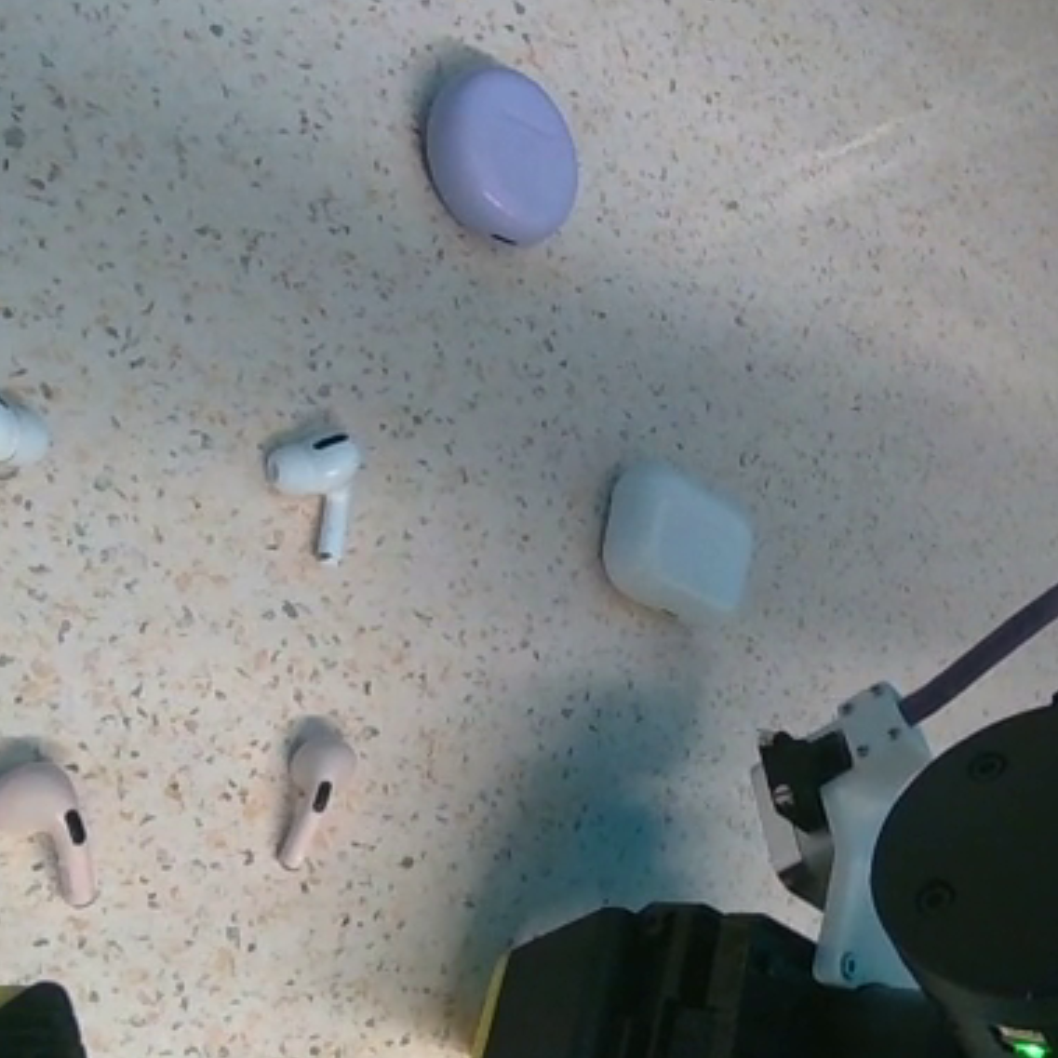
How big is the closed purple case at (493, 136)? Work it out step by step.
Actual span ≈ 5.0 cm
Opposite edges: (469, 63), (529, 243)
Span in pixels = √((529 − 469)² + (243 − 63)²) = 190 px
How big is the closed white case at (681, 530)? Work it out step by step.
Actual span ≈ 4.3 cm
Opposite edges: (652, 606), (700, 484)
Span in pixels = √((700 − 652)² + (606 − 484)²) = 131 px
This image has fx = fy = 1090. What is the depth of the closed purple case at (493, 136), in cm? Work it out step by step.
Distance from the camera = focal length × actual span / span in pixels = 1090 × 5.0 / 190 = 28.7 cm
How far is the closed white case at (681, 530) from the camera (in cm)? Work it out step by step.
Distance from the camera = focal length × actual span / span in pixels = 1090 × 4.3 / 131 = 35.8 cm
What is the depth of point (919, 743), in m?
0.283
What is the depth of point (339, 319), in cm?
28.5
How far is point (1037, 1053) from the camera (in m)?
0.150
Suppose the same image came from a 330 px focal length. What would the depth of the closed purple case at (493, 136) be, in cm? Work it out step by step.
Distance from the camera = focal length × actual span / span in pixels = 330 × 5.0 / 190 = 8.7 cm
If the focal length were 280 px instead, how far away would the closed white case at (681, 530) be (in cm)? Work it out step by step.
Distance from the camera = focal length × actual span / span in pixels = 280 × 4.3 / 131 = 9.2 cm
